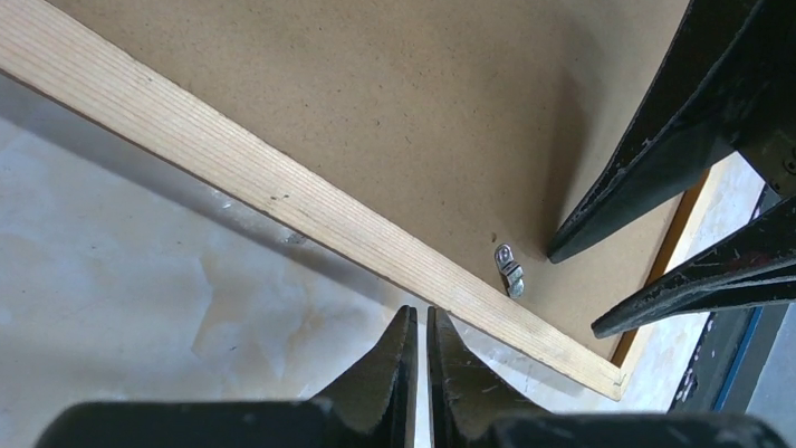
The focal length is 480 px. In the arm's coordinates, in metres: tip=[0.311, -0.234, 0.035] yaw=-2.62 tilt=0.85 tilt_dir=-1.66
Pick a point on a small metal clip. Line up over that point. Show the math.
Small metal clip: at (510, 269)
Going straight down, the gripper lands at: (386, 302)
Offset right in the image ≈ 0.044 m
Offset up in the image ≈ 0.009 m
Image right, in the arm's axes = (cos(yaw), sin(yaw)) = (cos(-2.62), sin(-2.62)) = (-0.867, -0.498)
Image up, in the arm's axes = (-sin(yaw), cos(yaw)) = (0.498, -0.867)
Move = offset right · image right + offset up · image up = 0.044 · (-0.867, -0.498) + 0.009 · (0.498, -0.867) = (-0.034, -0.030) m
New position = tip + move = (0.311, -0.234) + (-0.034, -0.030) = (0.277, -0.264) m
Distance to move = √((-0.034)² + (-0.030)²) = 0.045 m
Lined up before moving (within 0.02 m)? 0.045 ≥ 0.02, so no
